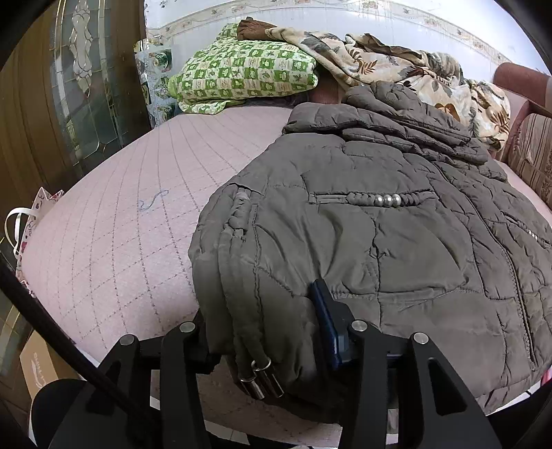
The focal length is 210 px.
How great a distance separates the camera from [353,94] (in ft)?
1.108

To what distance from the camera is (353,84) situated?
1.601ft

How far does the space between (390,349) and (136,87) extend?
1.199m

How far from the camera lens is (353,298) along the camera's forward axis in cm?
10.4

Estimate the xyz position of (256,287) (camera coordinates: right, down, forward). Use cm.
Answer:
(-0.9, 2.6, 9.5)

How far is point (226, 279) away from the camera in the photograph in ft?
0.309

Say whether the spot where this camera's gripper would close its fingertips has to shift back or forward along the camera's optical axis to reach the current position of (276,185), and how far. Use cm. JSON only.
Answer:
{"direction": "forward", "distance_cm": 4.7}

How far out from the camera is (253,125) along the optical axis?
0.462 m

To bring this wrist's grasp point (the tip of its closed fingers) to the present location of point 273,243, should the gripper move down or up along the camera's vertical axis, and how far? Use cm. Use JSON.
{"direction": "up", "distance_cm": 2.7}

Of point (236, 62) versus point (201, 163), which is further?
point (236, 62)

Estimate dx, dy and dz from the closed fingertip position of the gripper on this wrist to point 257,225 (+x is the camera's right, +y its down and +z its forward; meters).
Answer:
(-0.011, -0.038, 0.005)

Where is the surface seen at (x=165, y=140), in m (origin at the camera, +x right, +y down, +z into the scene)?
(-0.273, -0.225, 0.448)

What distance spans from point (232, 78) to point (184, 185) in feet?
1.619

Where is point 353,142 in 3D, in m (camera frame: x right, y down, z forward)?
(0.110, -0.124, 0.268)

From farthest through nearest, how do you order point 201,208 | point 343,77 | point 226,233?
point 343,77
point 201,208
point 226,233

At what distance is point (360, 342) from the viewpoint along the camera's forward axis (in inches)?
2.56

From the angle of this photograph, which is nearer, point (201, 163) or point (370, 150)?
point (370, 150)

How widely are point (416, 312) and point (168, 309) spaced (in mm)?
155

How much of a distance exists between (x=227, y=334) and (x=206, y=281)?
27 millimetres

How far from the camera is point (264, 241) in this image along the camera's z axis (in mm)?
125

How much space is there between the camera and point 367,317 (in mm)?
94

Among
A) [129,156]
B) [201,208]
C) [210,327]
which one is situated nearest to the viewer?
[210,327]

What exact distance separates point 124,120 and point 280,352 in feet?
3.768

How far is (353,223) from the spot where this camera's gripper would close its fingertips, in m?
0.069

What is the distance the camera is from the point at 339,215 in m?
0.147

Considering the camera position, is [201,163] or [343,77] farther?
[343,77]

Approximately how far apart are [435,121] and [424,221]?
11.17 inches
